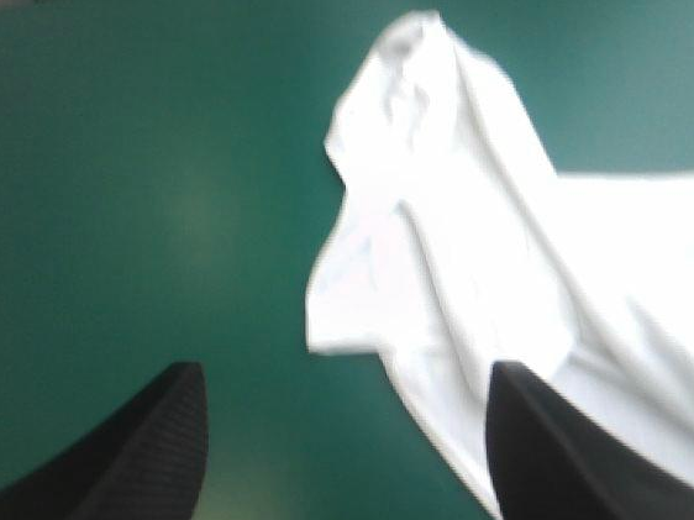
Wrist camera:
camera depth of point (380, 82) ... 0.429 m.
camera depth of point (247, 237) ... 0.395 m.
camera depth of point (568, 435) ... 0.089 m.
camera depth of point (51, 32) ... 0.517 m.
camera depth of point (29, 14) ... 0.532 m.
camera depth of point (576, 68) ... 0.408 m.
